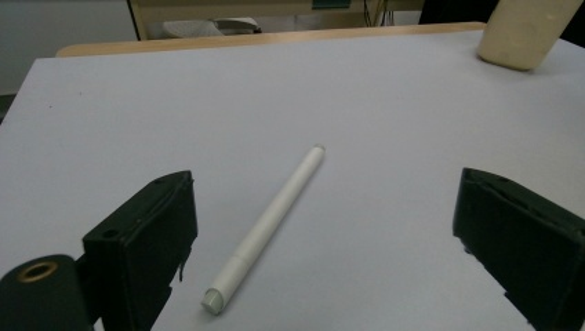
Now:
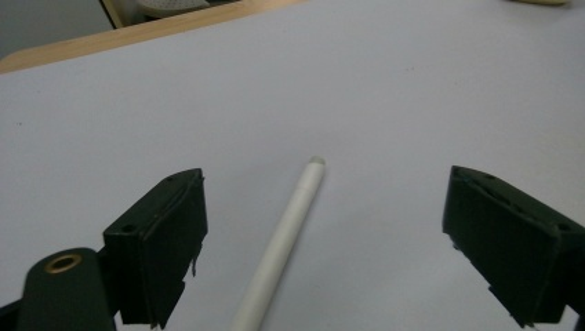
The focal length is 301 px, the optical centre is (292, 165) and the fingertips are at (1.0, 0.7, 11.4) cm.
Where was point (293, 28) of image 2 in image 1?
[308, 56]
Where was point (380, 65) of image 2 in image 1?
[377, 91]
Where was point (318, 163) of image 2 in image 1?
[320, 148]
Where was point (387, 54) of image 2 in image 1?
[383, 84]
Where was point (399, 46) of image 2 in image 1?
[394, 80]
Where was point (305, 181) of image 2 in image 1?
[309, 157]
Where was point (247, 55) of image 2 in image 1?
[268, 71]
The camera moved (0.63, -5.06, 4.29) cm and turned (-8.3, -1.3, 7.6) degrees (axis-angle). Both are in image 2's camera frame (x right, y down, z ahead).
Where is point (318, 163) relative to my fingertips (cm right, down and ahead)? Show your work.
In image 1: (320, 148)
Lens distortion: small
Without the rotation = (320, 148) rotated by (8.3, 1.3, -7.6) degrees = (322, 99)
Shift in y = 99 - 163 = -64 px
Pixels from centre = 99 - 165 = -66 px
Depth = (focal length · move down - pixels from centre · move ahead) / shift = (301 · (-5.06) - (-66) · 4.29) / (-64) = (-1523.06 - (-283.14)) / (-64) = -1239.92 / (-64) = 19.4 cm
Right of the camera = (x - centre x) · depth / focal length = (318 - 292) · 19.4 / 301 = 1.7 cm
Down from the camera = (y - centre y) · depth / focal length = (163 - 165) · 19.4 / 301 = -0.1 cm
From the fingertips = (right, down, depth) - fingertips = (1.7, -0.1, 19.4) - (1.0, 0.7, 11.4) = (0.7, -0.8, 8.0) cm
Between the fingers? no
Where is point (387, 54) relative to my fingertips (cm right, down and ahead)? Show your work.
In image 1: (383, 84)
Lens distortion: small
Without the rotation = (383, 84) rotated by (8.3, 1.3, -7.6) degrees = (380, 22)
Shift in y = 22 - 54 = -32 px
Pixels from centre = 22 - 165 = -143 px
Depth = (focal length · move down - pixels from centre · move ahead) / shift = (301 · (-5.06) - (-143) · 4.29) / (-32) = (-1523.06 - (-613.47)) / (-32) = -909.59 / (-32) = 28.4 cm
Right of the camera ≈ 8.9 cm
Down from the camera ≈ -10.6 cm
From the fingertips = (right, down, depth) - fingertips = (8.9, -10.6, 28.4) - (1.0, 0.7, 11.4) = (7.9, -11.3, 17.0) cm
Between the fingers? no
